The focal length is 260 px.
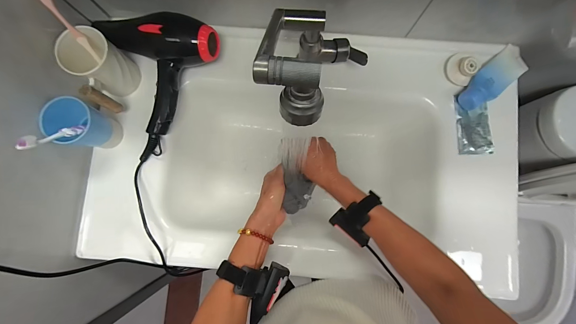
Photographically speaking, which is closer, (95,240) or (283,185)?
(283,185)

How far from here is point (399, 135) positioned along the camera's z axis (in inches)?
20.19

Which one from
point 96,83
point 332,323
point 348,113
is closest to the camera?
point 332,323

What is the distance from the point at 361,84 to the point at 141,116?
0.436 metres

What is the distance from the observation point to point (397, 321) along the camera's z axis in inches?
14.23

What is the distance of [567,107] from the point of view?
1.780ft

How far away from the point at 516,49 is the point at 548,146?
227mm

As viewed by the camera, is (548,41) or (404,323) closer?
(404,323)

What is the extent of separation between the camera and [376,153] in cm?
53.7

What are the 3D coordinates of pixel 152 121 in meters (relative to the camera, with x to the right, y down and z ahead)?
(-0.234, -0.069, 0.446)

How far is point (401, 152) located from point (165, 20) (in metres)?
0.491

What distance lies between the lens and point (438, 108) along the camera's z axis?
0.481 meters

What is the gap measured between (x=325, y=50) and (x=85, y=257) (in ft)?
1.776

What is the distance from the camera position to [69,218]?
44.5 centimetres

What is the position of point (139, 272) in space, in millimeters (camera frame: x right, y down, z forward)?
(-353, 264, 617)

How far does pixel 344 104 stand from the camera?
1.821ft

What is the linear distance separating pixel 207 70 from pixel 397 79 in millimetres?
373

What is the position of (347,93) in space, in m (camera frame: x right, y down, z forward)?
(0.126, -0.144, 0.548)

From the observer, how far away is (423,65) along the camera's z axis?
48.6cm

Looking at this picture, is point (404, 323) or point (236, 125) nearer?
point (404, 323)

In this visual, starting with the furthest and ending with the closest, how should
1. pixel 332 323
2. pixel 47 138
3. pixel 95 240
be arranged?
pixel 95 240 → pixel 47 138 → pixel 332 323

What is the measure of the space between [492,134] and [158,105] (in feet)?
1.932

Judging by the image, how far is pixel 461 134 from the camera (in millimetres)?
471
